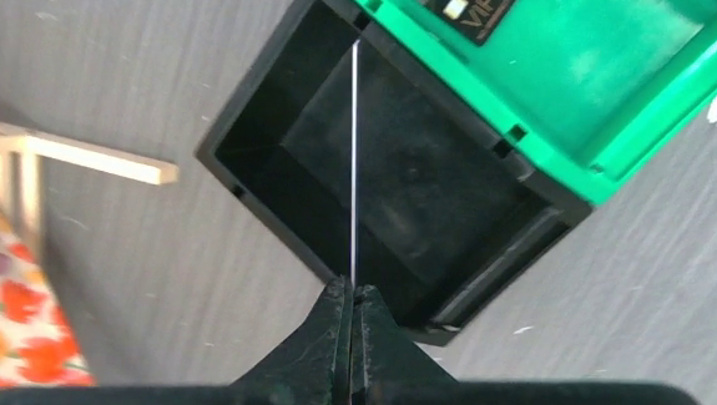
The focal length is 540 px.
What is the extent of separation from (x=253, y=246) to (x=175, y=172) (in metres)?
0.08

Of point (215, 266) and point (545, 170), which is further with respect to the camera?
point (215, 266)

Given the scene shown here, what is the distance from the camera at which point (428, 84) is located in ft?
0.83

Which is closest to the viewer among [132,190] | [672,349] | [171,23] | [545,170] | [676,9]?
[545,170]

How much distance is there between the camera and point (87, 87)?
1.377 feet

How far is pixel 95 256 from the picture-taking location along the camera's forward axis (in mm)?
445

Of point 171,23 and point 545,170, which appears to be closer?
point 545,170

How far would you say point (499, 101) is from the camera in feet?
0.79

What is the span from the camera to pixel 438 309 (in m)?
0.31

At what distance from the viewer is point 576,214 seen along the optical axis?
0.28 m

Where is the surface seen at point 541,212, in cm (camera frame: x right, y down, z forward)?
(9.5, 0.5, 27.7)

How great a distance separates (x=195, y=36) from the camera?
38.1 centimetres

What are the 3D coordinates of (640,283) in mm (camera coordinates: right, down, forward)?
(163, 47, 306)

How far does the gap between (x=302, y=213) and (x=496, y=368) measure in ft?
0.53

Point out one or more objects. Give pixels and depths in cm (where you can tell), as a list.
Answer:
- black bin (390, 190): 34.7 cm
- green bin (641, 116): 25.6 cm
- thin whitish card (354, 152)

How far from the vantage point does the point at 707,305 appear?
0.969 feet

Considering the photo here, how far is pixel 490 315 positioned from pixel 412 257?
0.06 metres

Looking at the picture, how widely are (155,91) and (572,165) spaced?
29.7 cm
